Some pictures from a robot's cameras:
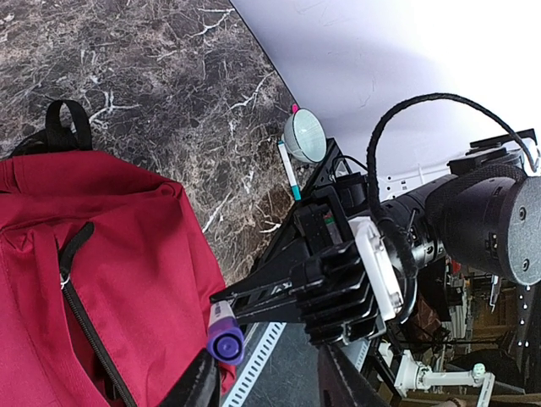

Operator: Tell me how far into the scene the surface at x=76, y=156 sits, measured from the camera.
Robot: Relative to the camera, the surface at x=76, y=156 sits at a depth of 0.262 metres.
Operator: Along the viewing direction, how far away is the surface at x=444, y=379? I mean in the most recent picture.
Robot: Along the camera's viewing axis, the surface at x=444, y=379 is 0.722 metres out.
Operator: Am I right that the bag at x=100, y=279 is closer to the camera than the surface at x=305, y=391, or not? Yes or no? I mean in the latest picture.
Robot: Yes
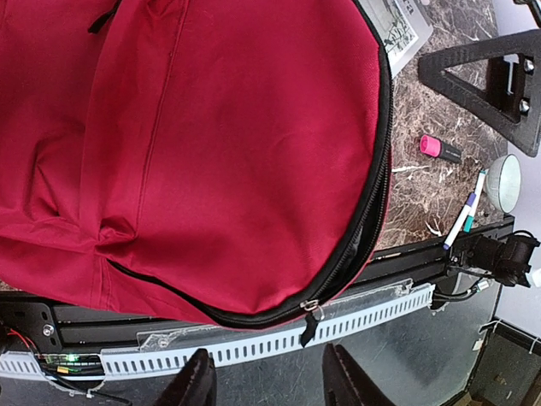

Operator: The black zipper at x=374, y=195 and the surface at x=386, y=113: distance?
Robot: The direct distance between the black zipper at x=374, y=195 and the surface at x=386, y=113 works out to 0.048 metres.
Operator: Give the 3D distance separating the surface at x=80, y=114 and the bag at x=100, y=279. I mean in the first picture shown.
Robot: The distance of the surface at x=80, y=114 from the bag at x=100, y=279 is about 0.195 metres.
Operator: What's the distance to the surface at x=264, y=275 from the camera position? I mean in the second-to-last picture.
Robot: The surface at x=264, y=275 appears at a camera distance of 0.179 metres.
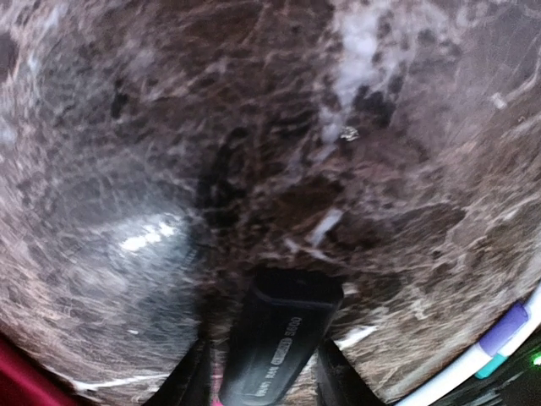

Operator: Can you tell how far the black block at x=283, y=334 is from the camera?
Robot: Measured from the camera, the black block at x=283, y=334 is 0.075 metres away.
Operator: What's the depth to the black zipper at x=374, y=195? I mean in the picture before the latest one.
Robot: The black zipper at x=374, y=195 appears at a camera distance of 0.164 metres.
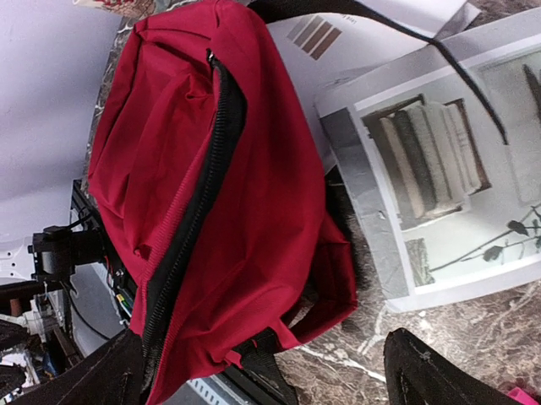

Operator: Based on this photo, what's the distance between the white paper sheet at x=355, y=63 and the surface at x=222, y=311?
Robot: From the white paper sheet at x=355, y=63 to the surface at x=222, y=311 it is 0.187 metres.
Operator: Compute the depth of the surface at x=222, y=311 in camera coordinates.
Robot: In this image, the depth of the surface at x=222, y=311 is roughly 0.158 metres.
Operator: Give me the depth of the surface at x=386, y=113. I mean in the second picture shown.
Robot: Seen from the camera, the surface at x=386, y=113 lies at a depth of 0.155 metres.
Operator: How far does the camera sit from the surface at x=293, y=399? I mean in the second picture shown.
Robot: The estimated depth of the surface at x=293, y=399 from the camera is 0.386 metres.
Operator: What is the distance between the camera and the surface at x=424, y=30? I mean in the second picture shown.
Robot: By my estimate, the surface at x=424, y=30 is 0.322 metres from the camera.
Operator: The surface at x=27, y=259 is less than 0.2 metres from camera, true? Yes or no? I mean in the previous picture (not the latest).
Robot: Yes
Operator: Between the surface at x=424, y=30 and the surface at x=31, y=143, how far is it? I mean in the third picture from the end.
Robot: Measured in 3D, the distance from the surface at x=31, y=143 to the surface at x=424, y=30 is 0.476 metres.
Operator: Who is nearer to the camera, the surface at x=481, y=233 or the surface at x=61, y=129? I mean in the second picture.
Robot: Of the surface at x=481, y=233 and the surface at x=61, y=129, the one in front from the camera's view is the surface at x=61, y=129.
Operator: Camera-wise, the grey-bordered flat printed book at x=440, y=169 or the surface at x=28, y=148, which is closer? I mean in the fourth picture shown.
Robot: Checking the grey-bordered flat printed book at x=440, y=169 against the surface at x=28, y=148, the one with less depth is the grey-bordered flat printed book at x=440, y=169.
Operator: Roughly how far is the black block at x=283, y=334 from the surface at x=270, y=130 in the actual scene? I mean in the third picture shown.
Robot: Between the black block at x=283, y=334 and the surface at x=270, y=130, the distance is 0.055 metres.
